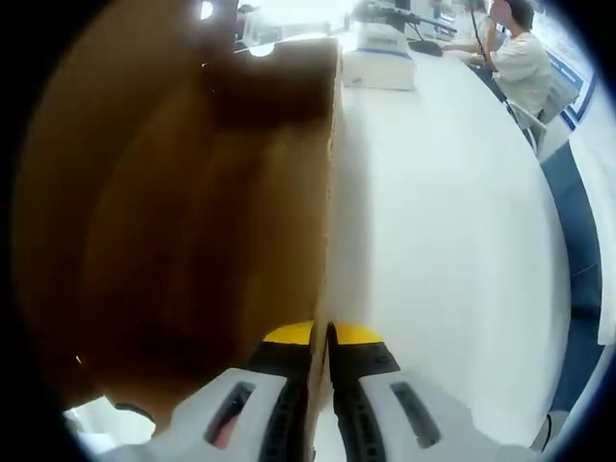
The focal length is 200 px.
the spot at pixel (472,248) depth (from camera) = 13.0 centimeters
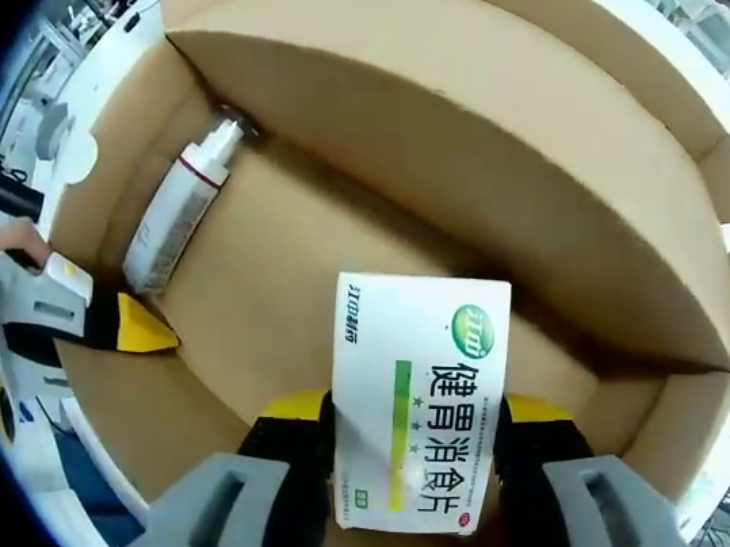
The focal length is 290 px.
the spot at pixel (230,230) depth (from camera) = 15.2 centimeters
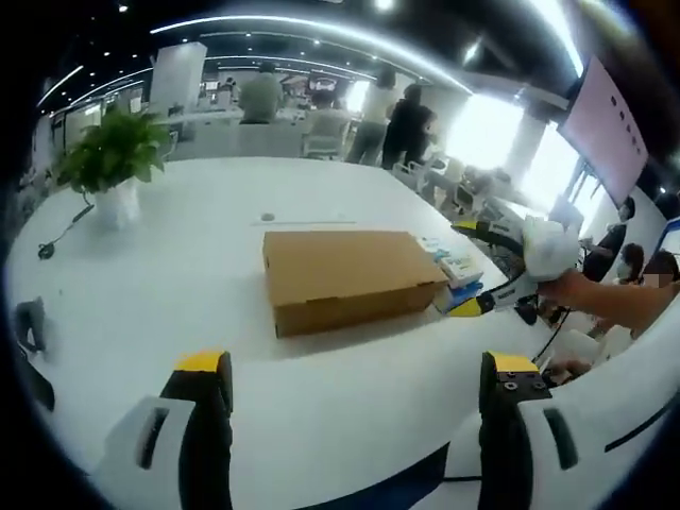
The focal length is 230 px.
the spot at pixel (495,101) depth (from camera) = 250.2 centimeters
